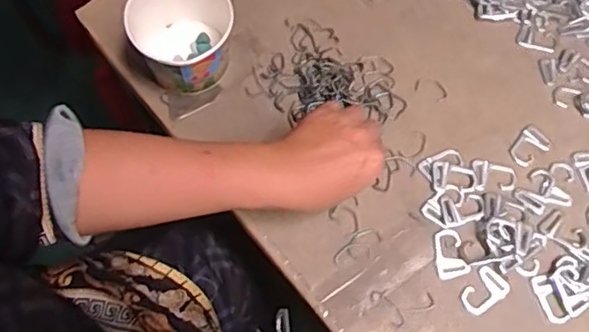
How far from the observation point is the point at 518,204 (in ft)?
1.768

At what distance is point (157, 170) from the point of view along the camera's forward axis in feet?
1.427

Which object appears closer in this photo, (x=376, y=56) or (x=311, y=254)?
(x=311, y=254)

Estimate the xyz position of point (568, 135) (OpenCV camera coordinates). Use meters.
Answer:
(0.268, -0.030, 0.567)

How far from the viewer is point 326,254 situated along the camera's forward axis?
51.8 centimetres

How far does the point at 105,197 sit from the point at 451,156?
31.7 cm

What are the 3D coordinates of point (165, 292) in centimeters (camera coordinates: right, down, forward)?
(-12.6, 12.3, 56.4)

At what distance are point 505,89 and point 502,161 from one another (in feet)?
0.261

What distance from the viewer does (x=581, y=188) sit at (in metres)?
0.547

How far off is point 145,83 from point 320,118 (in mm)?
207

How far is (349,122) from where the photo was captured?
0.465m

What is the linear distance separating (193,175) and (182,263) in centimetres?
19.2

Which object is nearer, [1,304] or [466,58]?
[1,304]

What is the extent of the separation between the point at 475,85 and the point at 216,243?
0.316 m

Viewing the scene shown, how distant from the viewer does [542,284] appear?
51.3 centimetres

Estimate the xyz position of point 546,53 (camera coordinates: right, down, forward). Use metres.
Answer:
(0.259, -0.116, 0.597)

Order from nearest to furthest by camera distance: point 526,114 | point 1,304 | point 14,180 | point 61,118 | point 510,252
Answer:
1. point 1,304
2. point 14,180
3. point 61,118
4. point 510,252
5. point 526,114

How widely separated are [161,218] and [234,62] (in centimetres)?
20.1

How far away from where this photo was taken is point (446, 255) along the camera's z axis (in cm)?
52.0

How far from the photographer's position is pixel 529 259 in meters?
0.521

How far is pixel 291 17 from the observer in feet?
1.969

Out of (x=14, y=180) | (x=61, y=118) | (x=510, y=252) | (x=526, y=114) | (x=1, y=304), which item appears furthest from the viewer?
(x=526, y=114)

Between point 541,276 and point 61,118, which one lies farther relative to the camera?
point 541,276
